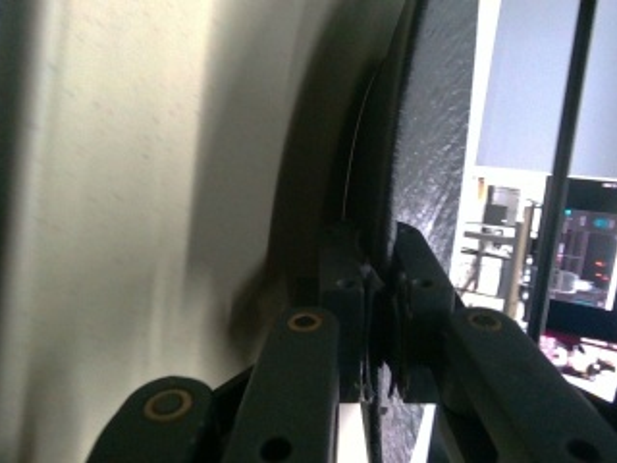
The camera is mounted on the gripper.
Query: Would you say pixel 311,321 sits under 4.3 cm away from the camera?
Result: no
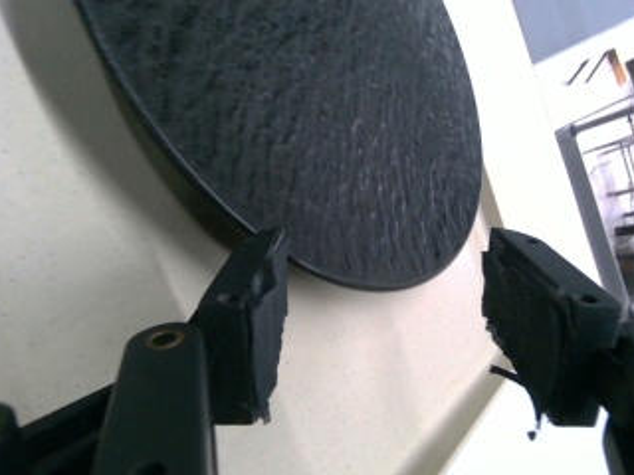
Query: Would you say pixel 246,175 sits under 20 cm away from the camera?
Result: yes
